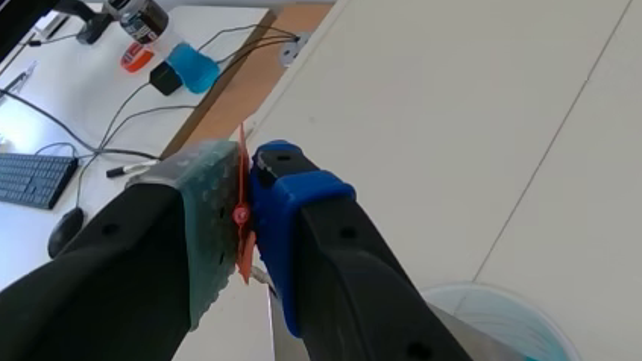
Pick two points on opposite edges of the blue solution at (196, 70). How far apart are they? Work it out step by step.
True size ≈ 9.2 cm
Edge pixels: (174, 48), (212, 85)
Size in the image = √((212 - 174)² + (85 - 48)²) = 53 px
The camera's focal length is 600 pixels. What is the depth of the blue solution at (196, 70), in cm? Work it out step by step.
Distance from the camera = focal length × true size / size in the image = 600 × 9.2 / 53 = 104.2 cm
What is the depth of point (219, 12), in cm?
121.6
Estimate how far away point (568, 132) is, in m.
0.348
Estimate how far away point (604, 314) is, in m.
0.281
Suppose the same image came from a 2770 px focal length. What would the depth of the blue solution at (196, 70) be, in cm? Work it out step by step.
Distance from the camera = focal length × true size / size in the image = 2770 × 9.2 / 53 = 480.8 cm
